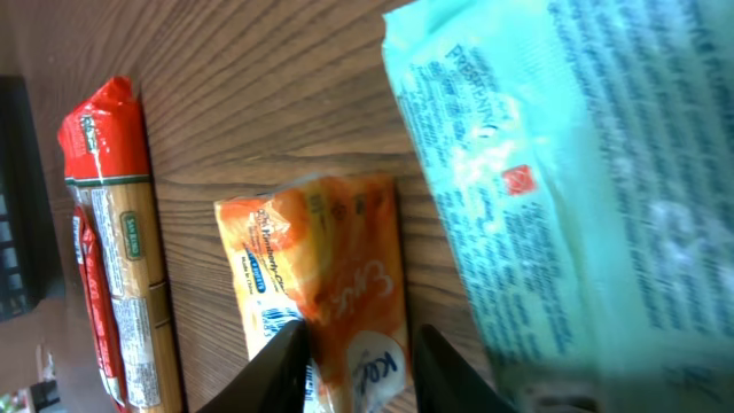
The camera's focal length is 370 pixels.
[request] From where the camera sits, does the spot at column 473, row 59 lie nearer than the spot at column 122, row 73?
[reply] yes
[request] Does the spot at column 552, row 171 fall at a range of less than 0.039 m from the camera?
[reply] no
[request] Based on this photo, what's the distance between the spot at column 122, row 73 and the spot at column 603, row 157?
[reply] 0.31 m
